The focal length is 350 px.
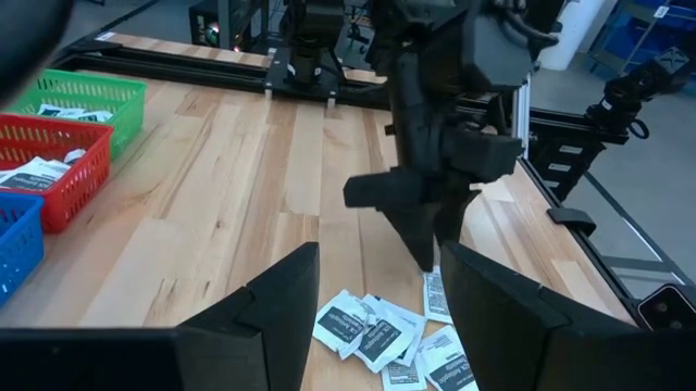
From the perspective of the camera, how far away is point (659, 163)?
2.662 metres

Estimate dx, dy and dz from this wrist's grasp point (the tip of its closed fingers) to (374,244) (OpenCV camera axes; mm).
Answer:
(16, 29, 262)

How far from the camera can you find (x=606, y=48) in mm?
3862

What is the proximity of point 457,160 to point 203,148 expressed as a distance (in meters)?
0.320

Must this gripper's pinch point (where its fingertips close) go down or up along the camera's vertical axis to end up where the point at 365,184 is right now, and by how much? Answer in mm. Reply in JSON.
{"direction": "up", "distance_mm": 31}

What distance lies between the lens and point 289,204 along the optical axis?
0.399 meters

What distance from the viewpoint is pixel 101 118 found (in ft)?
1.439

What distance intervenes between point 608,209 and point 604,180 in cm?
32.6

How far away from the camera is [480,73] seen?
0.245 metres

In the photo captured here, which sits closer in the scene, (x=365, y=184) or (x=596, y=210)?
(x=365, y=184)

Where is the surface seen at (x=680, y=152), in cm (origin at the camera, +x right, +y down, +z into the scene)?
(273.6, -38.5, 289.0)

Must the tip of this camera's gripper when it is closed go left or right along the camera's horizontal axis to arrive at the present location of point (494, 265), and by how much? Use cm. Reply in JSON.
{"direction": "right", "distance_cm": 2.6}

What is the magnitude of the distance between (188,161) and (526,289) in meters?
0.430

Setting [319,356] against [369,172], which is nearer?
[319,356]

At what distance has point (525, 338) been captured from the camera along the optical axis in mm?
64

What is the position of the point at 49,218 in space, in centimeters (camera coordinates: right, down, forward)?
(-25.7, 1.7, 29.8)

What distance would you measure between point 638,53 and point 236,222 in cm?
483.2

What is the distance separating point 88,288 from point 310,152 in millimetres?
293

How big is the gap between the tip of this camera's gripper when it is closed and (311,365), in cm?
19.2

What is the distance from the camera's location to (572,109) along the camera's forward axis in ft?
9.984

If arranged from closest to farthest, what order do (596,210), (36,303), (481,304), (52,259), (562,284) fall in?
(481,304)
(36,303)
(52,259)
(562,284)
(596,210)

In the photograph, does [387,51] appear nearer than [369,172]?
Yes

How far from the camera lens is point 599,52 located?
12.909ft

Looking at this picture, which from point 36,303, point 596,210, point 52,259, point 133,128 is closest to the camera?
point 36,303

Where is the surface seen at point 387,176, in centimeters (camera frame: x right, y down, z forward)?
(3.0, -1.8, 28.0)

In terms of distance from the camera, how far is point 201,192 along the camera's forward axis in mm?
389

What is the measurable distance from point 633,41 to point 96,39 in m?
4.777
